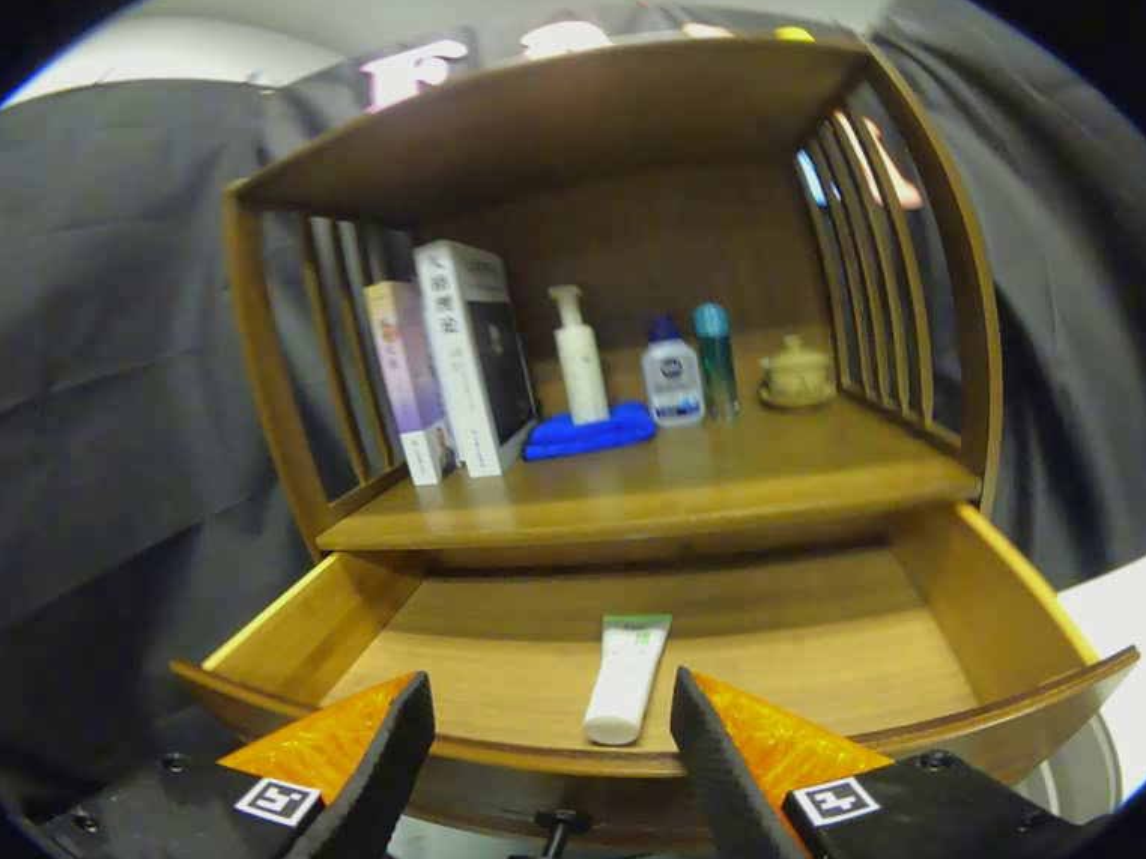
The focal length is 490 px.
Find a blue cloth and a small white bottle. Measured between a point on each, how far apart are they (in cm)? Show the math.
Blue cloth: pixel (561, 437), depth ≈ 50.4 cm
Small white bottle: pixel (676, 399), depth ≈ 51.3 cm
Gap in the image plane ≈ 13.2 cm
Depth gap = 51.3 - 50.4 = 0.9 cm
Distance = √(gap in the image plane² + depth gap²) = √(13.2² + 0.9²) = 13.2 cm
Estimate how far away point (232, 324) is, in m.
0.81
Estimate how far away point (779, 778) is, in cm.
8.0
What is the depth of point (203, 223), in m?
0.75
